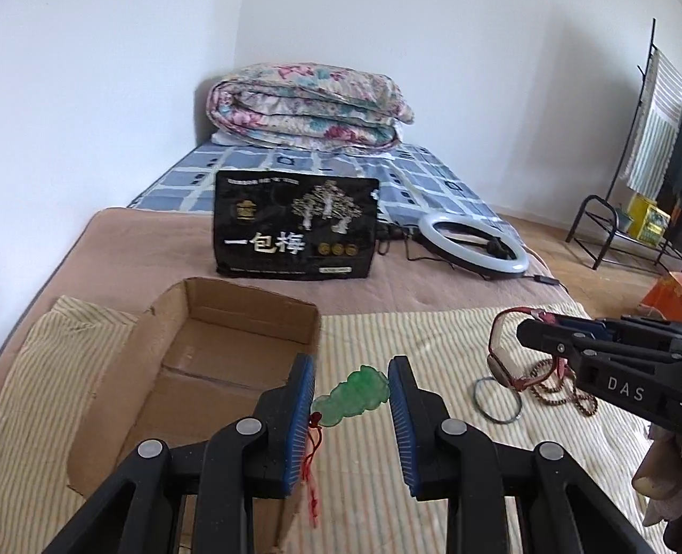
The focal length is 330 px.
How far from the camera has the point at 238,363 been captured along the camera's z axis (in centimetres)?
33.2

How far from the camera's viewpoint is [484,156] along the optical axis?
1.671 metres

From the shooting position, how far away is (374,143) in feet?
3.789

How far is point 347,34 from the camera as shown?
49.49 inches

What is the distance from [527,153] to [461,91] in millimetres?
579

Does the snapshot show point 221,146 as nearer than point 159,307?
No

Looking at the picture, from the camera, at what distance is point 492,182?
5.810ft

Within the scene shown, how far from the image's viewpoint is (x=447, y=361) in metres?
0.386

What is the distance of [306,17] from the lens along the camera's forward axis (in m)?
1.186

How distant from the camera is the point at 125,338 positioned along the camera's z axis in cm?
32.2

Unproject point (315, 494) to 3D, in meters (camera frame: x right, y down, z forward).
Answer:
(-0.023, 0.185, 0.236)

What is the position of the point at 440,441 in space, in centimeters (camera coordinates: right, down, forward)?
(2.3, 3.9, 6.8)

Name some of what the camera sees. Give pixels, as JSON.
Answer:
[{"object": "red cord", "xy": [307, 464]}]

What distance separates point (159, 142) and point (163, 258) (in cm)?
50.3

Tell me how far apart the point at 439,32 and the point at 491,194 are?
3.314ft

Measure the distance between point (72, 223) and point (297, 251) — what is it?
1.386ft

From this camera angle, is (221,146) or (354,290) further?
(221,146)

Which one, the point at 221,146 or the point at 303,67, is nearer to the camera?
the point at 303,67
